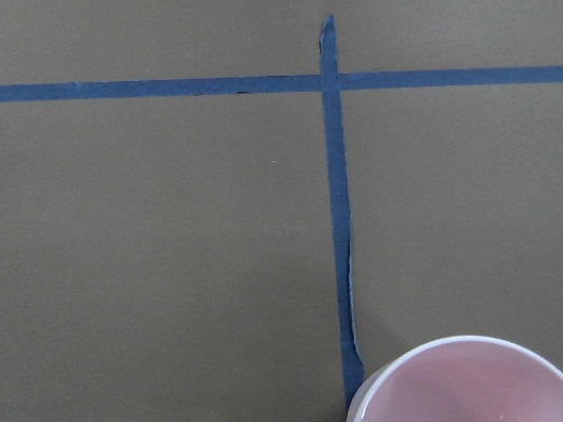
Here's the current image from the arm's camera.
**Find the cup and give the pixel.**
column 476, row 410

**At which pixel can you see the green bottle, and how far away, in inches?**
not in frame

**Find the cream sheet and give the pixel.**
no cream sheet in this image

**How much distance separates the camera from the surface at column 197, row 349, in inches? Digits only.**
9.1

